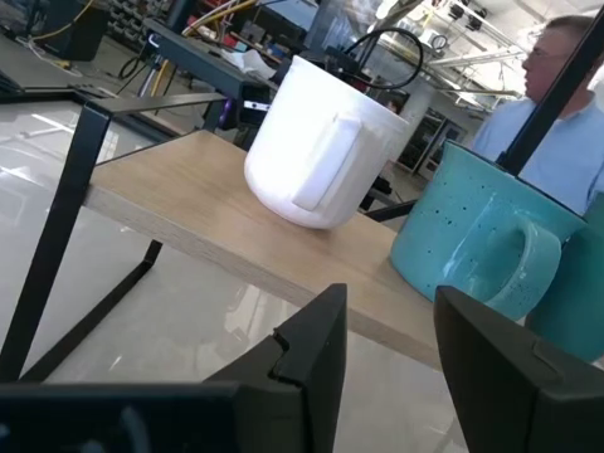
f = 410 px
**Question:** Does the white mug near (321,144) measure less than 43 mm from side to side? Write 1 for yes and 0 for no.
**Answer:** 0

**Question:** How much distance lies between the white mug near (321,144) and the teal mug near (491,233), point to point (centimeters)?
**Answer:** 11.6 cm

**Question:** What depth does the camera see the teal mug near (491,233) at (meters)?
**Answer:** 0.249 m

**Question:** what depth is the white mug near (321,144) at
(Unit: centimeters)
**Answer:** 23.2 cm

